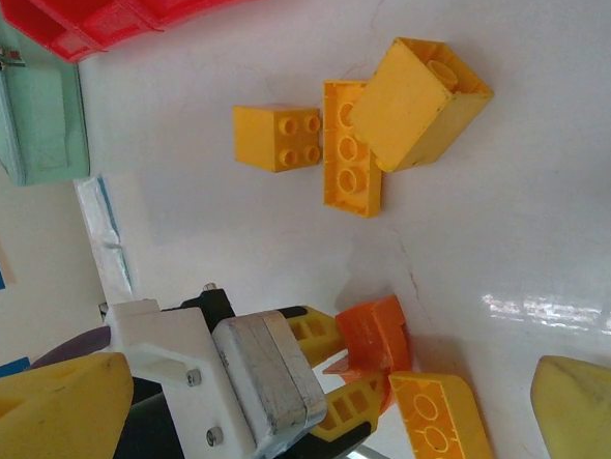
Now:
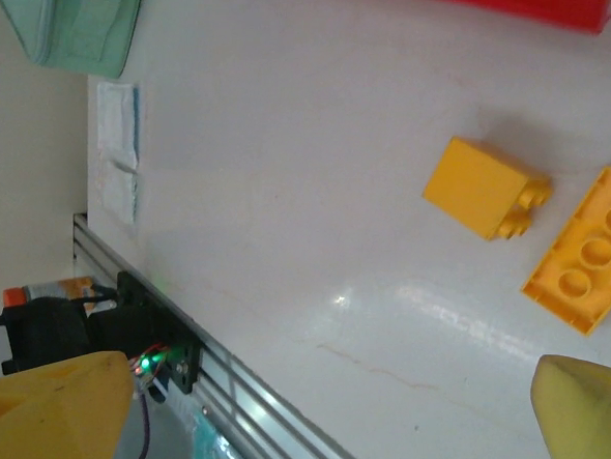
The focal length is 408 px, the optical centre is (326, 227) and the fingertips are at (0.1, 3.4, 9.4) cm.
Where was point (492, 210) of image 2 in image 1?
[267, 147]
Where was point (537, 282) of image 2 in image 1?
[329, 191]
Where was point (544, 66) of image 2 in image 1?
[285, 31]
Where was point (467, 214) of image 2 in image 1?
[258, 159]
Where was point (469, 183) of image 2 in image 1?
[251, 135]
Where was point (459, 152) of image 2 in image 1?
[239, 116]
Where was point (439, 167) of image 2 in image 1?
[235, 133]
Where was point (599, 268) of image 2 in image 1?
[350, 160]
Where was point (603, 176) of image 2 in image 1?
[326, 89]
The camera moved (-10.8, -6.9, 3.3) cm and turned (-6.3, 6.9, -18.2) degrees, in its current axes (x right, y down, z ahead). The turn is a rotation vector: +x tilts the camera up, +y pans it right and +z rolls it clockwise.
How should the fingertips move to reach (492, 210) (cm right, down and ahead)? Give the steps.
In image 1: (267, 147)
Lens distortion: small
Corrected for the turn = (267, 147) rotated by (6.3, -6.9, 18.2) degrees = (251, 74)
Disparity in x = 251 - 492 = -241 px
Pixels from centre = 251 - 326 = -75 px
Depth = (focal length × move right - pixels from centre × move ahead) / disparity = (408 × (-10.8) - (-75) × 3.3) / (-241) = (-4406.4 - (-247.5)) / (-241) = -4158.9 / (-241) = 17.3 cm
Right of the camera = (x - centre x) × depth / focal length = (492 - 326) × 17.3 / 408 = 7.0 cm
Down from the camera = (y - centre y) × depth / focal length = (210 - 227) × 17.3 / 408 = -0.7 cm
From the fingertips = (right, down, depth) - fingertips = (7.0, -0.7, 17.3) - (0.1, 3.4, 9.4) = (6.9, -4.1, 7.9) cm
Is that point where the fingertips would close? no
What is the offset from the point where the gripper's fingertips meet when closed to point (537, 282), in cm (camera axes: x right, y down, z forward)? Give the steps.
In image 1: (329, 191)
Lens distortion: small
Corrected for the turn = (329, 191) rotated by (6.3, -6.9, 18.2) degrees = (299, 141)
Disparity in x = 299 - 537 = -238 px
Pixels from centre = 299 - 326 = -27 px
Depth = (focal length × move right - pixels from centre × move ahead) / disparity = (408 × (-10.8) - (-27) × 3.3) / (-238) = (-4406.4 - (-89.1)) / (-238) = -4317.3 / (-238) = 18.1 cm
Right of the camera = (x - centre x) × depth / focal length = (537 - 326) × 18.1 / 408 = 9.4 cm
Down from the camera = (y - centre y) × depth / focal length = (282 - 227) × 18.1 / 408 = 2.4 cm
From the fingertips = (right, down, depth) - fingertips = (9.4, 2.4, 18.1) - (0.1, 3.4, 9.4) = (9.3, -1.0, 8.7) cm
Is that point where the fingertips would close? no
